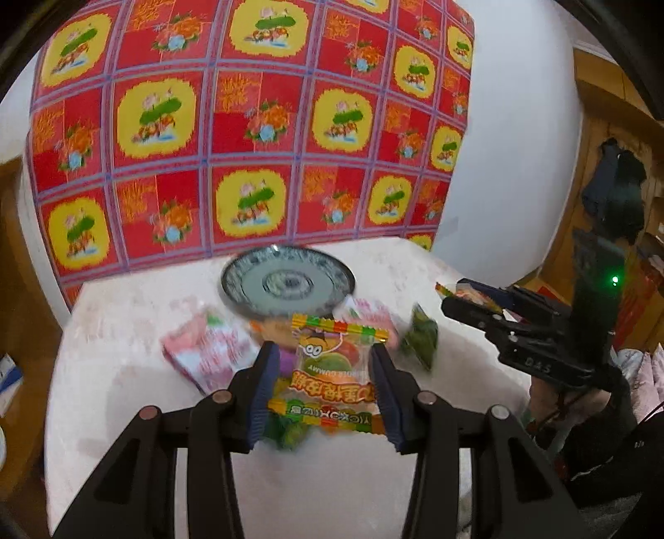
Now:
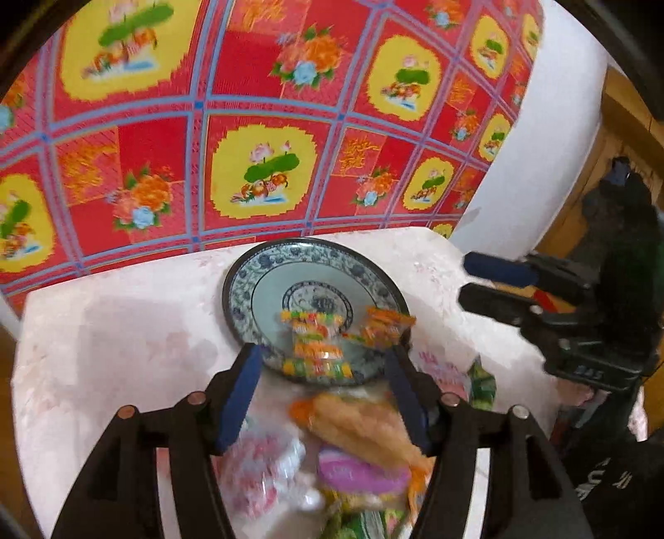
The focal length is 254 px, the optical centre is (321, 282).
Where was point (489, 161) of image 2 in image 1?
[448, 171]
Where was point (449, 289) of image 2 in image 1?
[406, 274]
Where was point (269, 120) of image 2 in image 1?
[249, 166]
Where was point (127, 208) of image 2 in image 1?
[162, 227]
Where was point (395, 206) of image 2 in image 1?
[363, 221]
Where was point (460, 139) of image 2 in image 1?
[408, 156]
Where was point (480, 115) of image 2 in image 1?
[423, 132]
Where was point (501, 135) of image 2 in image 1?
[453, 145]
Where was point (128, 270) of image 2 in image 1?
[160, 270]
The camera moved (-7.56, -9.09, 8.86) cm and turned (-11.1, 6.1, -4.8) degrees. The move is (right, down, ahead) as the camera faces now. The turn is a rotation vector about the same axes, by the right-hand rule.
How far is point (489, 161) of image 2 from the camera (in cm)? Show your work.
Match in image 1: (448, 171)
Lens distortion: too large to triangulate
Estimated depth ≈ 41.0 cm
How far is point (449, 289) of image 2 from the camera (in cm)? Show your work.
Match in image 1: (406, 274)
Lens distortion: too large to triangulate
Estimated depth ≈ 31.6 cm
